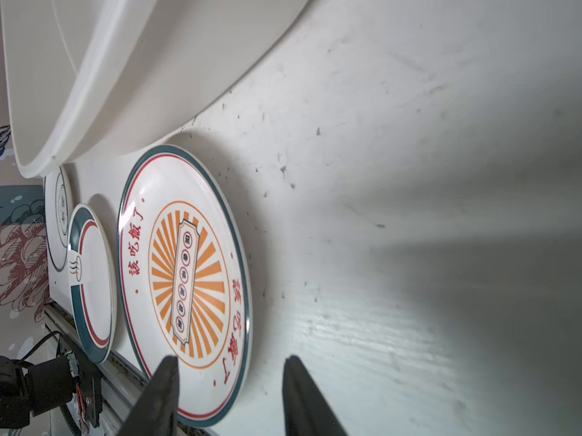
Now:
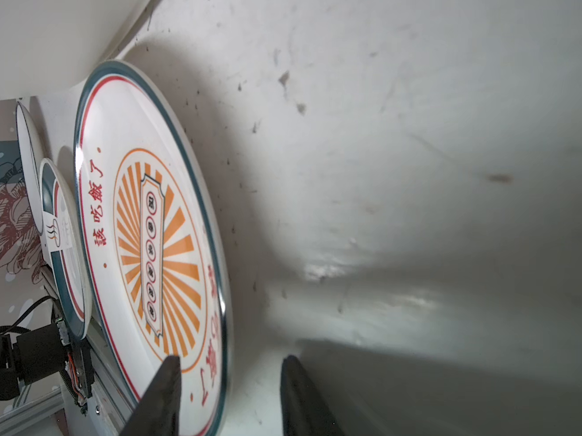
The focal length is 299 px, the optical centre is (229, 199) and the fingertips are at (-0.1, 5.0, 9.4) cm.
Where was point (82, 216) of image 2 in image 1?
[120, 251]
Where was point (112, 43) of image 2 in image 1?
[164, 130]
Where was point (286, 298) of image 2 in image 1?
[284, 298]
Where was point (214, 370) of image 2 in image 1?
[236, 353]
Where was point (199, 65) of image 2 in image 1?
[230, 153]
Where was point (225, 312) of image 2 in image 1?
[247, 308]
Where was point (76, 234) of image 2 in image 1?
[111, 266]
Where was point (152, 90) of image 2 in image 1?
[197, 163]
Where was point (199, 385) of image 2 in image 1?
[221, 371]
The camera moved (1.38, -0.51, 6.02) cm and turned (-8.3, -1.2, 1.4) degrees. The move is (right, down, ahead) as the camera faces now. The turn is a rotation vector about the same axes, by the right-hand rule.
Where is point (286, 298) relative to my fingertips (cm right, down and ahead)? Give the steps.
Match in image 1: (284, 298)
Lens distortion: small, but non-square pixels can throw off triangulation
Depth ≈ 9.5 cm
Right of the camera ≈ 1.8 cm
Down from the camera ≈ 2.9 cm
Offset = (right, down, depth) − fingertips = (1.8, 2.9, 9.5) − (-0.1, 5.0, 9.4) = (1.9, -2.1, 0.1) cm
Is that point where the fingertips would close? no
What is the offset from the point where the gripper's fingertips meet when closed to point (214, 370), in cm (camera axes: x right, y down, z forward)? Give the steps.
Match in image 1: (236, 353)
Lens distortion: small
Corrected for the turn = (236, 353) rotated by (8.3, 1.2, -1.4) degrees = (245, 301)
Shift in y = 301 − 370 = -69 px
Pixels from centre = 301 − 199 = 102 px
Depth = (focal length × move down − pixels from centre × move ahead) / shift = (299 × (-0.51) − 102 × 6.02) / (-69) = (-152.49 − 614.04) / (-69) = -766.53 / (-69) = 11.1 cm
Right of the camera ≈ -0.6 cm
Down from the camera ≈ 5.9 cm
Offset = (right, down, depth) − fingertips = (-0.6, 5.9, 11.1) − (-0.1, 5.0, 9.4) = (-0.5, 0.9, 1.7) cm
Is that point where the fingertips would close? maybe
